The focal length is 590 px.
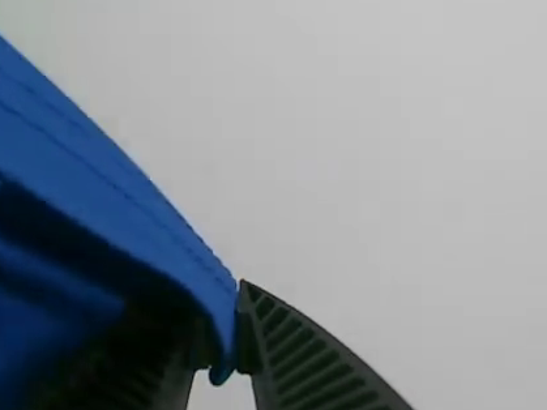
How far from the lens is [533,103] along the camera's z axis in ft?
0.918

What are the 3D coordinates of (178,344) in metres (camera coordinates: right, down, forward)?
(-0.017, 0.025, 0.109)

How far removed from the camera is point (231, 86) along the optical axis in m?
0.291

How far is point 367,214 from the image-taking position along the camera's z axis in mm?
296

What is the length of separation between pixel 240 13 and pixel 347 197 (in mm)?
105

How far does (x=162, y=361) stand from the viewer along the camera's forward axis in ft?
0.339

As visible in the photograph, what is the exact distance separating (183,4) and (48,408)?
0.238m

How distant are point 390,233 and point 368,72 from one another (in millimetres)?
80

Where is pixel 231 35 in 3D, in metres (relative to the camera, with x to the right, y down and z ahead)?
(-0.021, -0.084, 0.287)

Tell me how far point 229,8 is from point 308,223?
114 mm

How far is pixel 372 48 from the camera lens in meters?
0.282

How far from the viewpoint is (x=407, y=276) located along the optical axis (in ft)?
0.983

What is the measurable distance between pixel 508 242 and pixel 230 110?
0.152 meters

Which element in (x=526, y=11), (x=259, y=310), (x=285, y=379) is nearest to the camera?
(x=285, y=379)

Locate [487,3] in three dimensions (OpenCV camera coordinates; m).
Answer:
(0.100, -0.094, 0.274)

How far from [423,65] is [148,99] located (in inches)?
5.41

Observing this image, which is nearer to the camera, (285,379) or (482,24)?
(285,379)

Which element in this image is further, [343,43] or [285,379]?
[343,43]

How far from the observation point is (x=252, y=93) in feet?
0.955

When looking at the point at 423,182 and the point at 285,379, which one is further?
the point at 423,182

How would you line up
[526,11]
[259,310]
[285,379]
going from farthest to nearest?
1. [526,11]
2. [259,310]
3. [285,379]

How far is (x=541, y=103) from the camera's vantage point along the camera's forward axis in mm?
279

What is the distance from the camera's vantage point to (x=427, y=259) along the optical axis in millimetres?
297
